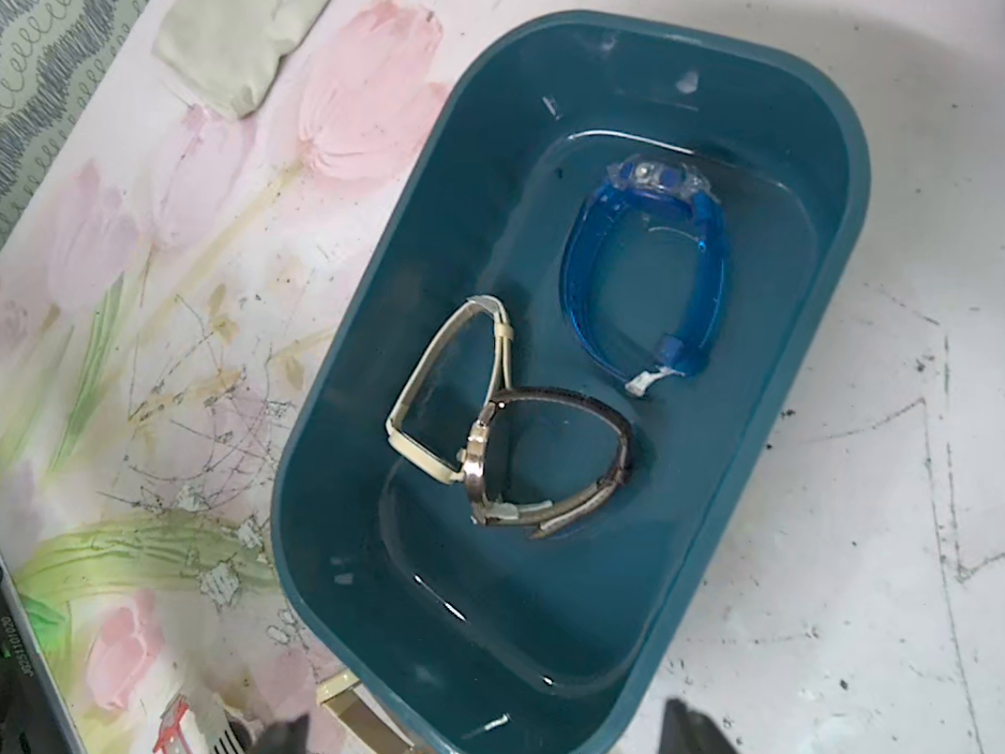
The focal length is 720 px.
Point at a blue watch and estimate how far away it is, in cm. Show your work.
Position in the image: (662, 188)
Opposite edges: (624, 388), (662, 159)
Size in the image = √((662 − 624)² + (388 − 159)²) = 232 px
Real size ≈ 8.7 cm
Depth = focal length × real size / size in the image = 720 × 8.7 / 232 = 27.0 cm
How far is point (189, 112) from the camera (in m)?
0.487
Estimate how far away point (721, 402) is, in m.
0.281
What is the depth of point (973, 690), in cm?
22.9
